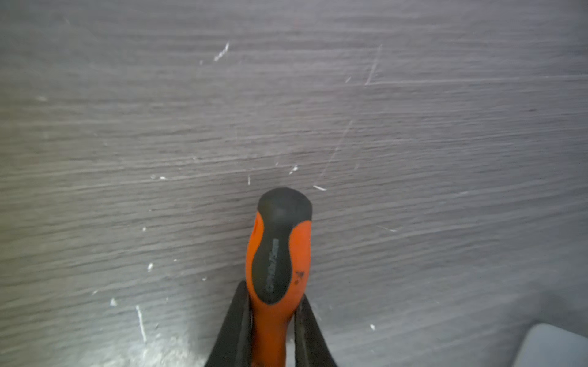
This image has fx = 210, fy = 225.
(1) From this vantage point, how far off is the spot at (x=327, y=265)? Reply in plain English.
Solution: 11.3 cm.
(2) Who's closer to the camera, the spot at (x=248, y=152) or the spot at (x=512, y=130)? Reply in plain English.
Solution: The spot at (x=248, y=152) is nearer the lens.
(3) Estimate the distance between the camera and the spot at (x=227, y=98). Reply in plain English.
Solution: About 11.0 cm from the camera.
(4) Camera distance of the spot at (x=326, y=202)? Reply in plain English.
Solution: Maybe 11.5 cm.
